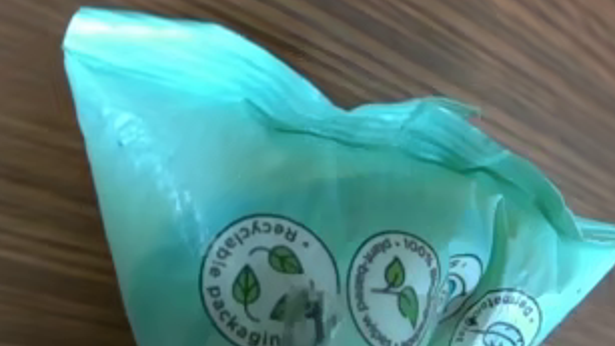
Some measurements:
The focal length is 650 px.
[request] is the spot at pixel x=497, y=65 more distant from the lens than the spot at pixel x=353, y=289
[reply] yes
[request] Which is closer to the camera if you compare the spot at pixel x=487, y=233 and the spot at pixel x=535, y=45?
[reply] the spot at pixel x=487, y=233
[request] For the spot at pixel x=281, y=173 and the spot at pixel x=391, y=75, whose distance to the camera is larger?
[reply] the spot at pixel x=391, y=75
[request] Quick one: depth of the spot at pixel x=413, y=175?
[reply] 8.2 centimeters
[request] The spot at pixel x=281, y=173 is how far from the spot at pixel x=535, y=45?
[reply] 7.4 centimeters
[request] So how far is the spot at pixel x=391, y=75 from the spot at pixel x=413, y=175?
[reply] 3.6 centimeters
